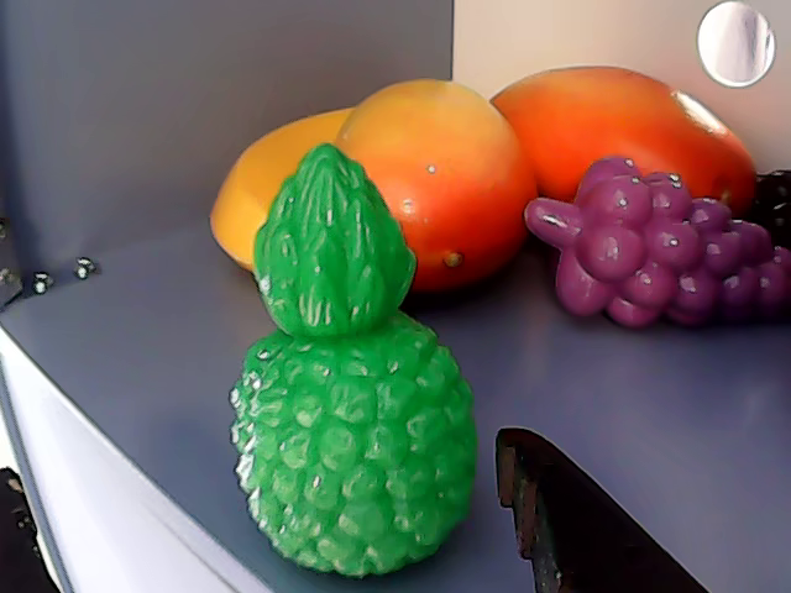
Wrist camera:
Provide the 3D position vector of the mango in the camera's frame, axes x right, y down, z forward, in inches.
(2.5, -2.2, 10.3)
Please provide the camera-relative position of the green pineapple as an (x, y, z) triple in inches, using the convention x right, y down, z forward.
(-0.4, 0.8, 4.9)
